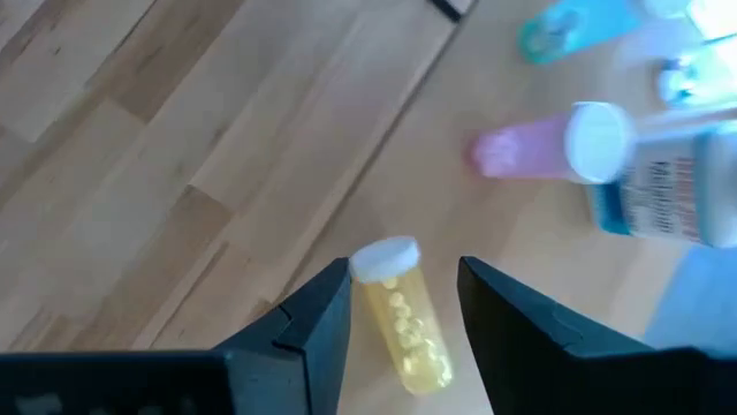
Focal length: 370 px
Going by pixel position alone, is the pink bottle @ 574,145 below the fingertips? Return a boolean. false
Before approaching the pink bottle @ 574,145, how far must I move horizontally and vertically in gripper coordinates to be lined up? right by 2.1 inches, then up by 1.3 inches
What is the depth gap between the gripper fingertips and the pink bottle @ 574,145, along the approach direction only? 0.8 inches
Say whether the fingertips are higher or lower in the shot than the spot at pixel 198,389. higher
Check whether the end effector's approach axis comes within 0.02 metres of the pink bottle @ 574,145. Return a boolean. false
